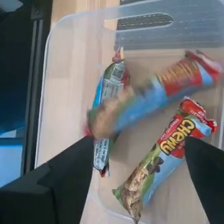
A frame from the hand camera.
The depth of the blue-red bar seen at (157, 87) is 167 mm.
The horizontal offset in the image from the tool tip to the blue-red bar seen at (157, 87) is 16 mm right.
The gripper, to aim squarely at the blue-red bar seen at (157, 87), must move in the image up.
